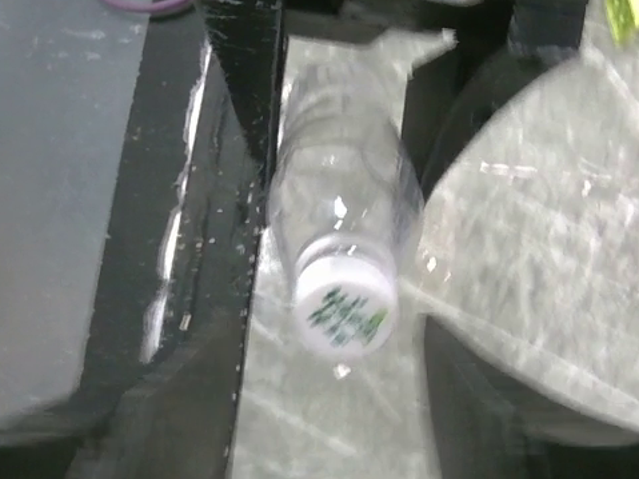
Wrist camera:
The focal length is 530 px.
**Question:** Gripper fingertips to the bottle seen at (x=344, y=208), straight line: more than 9 cm?
**Answer:** no

**Question:** Against the white cap seen at (x=344, y=295), is the bottle down or up in the picture?
**Answer:** up

